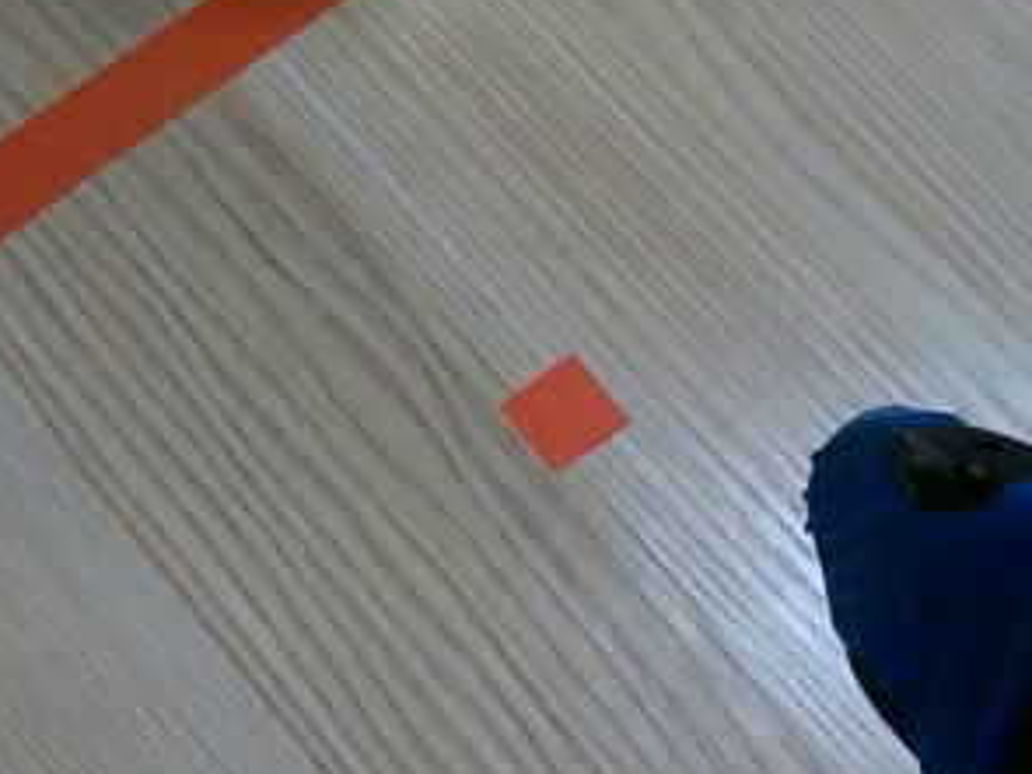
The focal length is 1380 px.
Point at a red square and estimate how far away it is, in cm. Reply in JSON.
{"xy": [564, 411], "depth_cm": 28.7}
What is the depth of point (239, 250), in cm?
29.6
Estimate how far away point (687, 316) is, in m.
0.293
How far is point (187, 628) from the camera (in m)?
0.274
